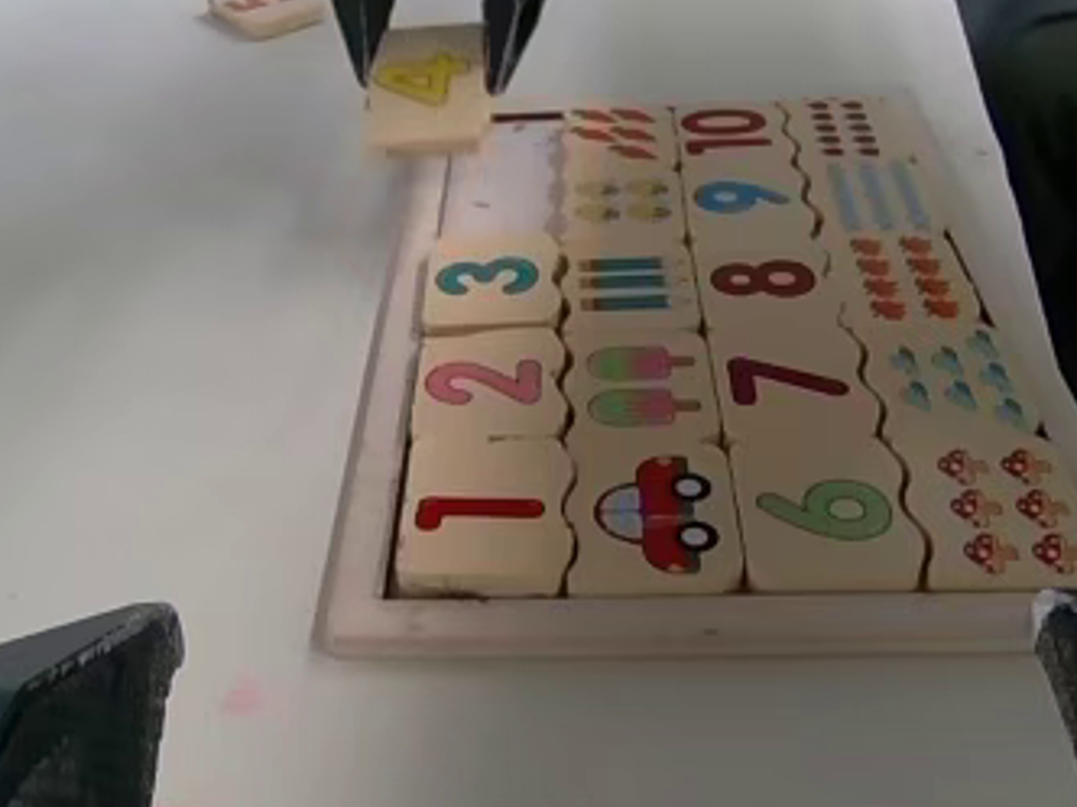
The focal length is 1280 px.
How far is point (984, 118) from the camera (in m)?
0.334
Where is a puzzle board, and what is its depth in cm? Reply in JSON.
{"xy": [702, 397], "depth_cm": 23.5}
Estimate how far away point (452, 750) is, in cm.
18.2
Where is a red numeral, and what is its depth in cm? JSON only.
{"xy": [436, 510], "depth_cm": 21.4}
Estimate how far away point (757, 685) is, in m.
0.188
